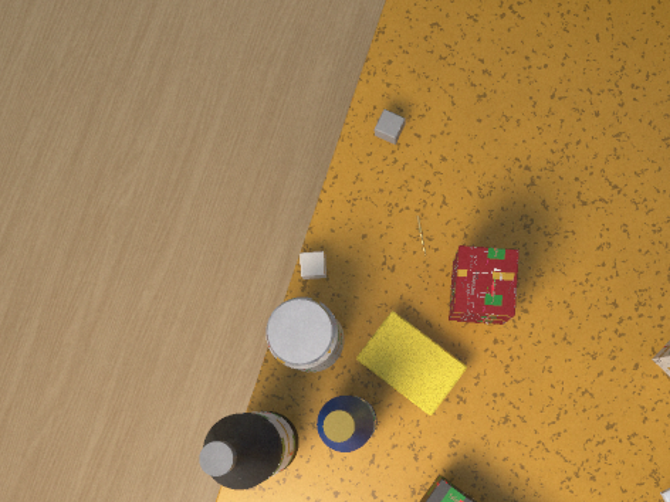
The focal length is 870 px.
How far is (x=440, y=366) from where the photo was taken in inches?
40.46

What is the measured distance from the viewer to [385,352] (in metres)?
1.035

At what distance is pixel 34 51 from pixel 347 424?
147.0cm

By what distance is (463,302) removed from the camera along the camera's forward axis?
95.0 cm

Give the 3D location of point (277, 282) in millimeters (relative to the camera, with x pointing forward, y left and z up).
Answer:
(1856, 121, -68)

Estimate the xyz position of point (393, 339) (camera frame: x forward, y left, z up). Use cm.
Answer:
(103.7, -7.0, -10.6)

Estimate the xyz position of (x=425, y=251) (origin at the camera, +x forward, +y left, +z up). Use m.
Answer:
(1.083, -0.112, -0.001)

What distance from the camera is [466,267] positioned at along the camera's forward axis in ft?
3.138

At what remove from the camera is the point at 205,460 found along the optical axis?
0.765 m

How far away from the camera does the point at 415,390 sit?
3.363 ft

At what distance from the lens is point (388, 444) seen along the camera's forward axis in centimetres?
104.9

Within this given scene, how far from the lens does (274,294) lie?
72.94 inches

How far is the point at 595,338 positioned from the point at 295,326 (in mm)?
377

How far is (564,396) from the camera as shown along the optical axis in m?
1.043
